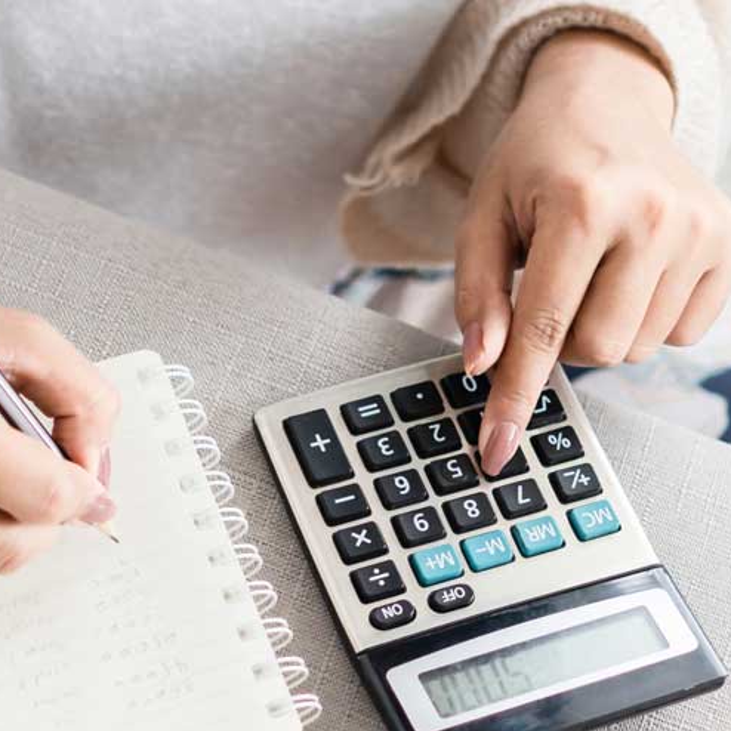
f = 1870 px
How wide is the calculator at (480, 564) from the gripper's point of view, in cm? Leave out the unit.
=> 10.3
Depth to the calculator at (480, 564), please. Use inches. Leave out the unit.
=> 22.4
